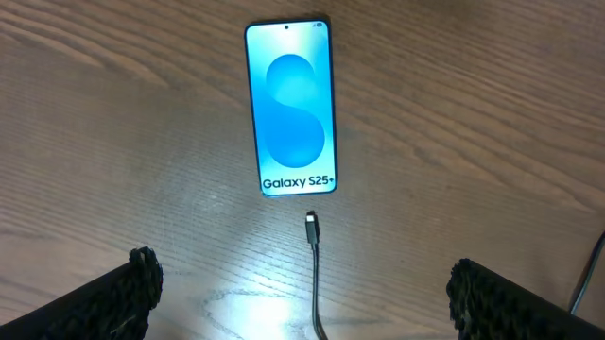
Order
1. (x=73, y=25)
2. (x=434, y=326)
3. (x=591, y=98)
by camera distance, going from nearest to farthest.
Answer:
(x=73, y=25) → (x=591, y=98) → (x=434, y=326)

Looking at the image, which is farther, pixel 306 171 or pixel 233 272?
pixel 233 272

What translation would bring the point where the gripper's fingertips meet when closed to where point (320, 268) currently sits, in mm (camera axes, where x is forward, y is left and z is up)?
(228, -18, -70)

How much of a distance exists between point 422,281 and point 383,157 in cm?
14.5

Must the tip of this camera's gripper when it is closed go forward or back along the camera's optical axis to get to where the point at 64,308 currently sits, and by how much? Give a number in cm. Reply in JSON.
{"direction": "back", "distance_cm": 3.1}

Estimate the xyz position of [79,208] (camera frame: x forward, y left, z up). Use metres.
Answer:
(0.303, 0.224, -0.038)

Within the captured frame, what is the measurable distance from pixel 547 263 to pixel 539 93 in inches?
7.20

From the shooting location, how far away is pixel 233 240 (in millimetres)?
314

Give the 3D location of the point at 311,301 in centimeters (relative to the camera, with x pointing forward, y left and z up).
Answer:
(33.1, -0.7, -14.2)

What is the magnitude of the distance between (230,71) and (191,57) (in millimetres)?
36

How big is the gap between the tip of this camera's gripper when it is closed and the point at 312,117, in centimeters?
20.2

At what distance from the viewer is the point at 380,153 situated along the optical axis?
0.298 meters

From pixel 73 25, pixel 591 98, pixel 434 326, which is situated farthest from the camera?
pixel 434 326

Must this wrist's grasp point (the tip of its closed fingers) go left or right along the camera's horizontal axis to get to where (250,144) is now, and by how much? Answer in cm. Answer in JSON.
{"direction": "left", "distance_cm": 5.1}

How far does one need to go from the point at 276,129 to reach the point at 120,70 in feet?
0.495

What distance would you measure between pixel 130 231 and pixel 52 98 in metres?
0.143

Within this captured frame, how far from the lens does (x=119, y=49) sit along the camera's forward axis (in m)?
0.272

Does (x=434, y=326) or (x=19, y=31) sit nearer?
(x=19, y=31)

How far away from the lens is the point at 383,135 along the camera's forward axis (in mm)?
295

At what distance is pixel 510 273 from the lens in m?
0.330

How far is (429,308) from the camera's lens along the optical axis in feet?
1.105

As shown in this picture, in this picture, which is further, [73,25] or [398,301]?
[398,301]

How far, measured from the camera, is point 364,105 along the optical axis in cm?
28.8

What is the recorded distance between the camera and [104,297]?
75mm

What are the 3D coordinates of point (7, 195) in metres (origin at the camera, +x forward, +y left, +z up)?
(0.299, 0.293, -0.025)

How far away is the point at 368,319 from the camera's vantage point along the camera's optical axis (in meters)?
0.338

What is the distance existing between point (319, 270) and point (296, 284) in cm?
2.9
